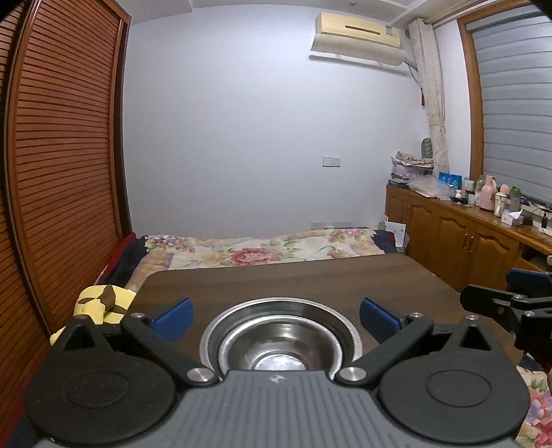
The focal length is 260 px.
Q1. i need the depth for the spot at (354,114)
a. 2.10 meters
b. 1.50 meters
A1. a

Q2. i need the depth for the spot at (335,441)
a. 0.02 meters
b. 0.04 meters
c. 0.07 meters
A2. b

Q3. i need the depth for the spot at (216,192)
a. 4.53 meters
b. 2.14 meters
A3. b

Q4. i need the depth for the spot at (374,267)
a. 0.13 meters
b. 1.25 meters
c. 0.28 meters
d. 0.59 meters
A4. d

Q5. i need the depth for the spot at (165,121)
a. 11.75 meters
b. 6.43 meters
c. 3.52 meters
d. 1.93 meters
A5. d

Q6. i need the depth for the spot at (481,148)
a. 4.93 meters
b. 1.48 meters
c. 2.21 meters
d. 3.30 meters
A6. b

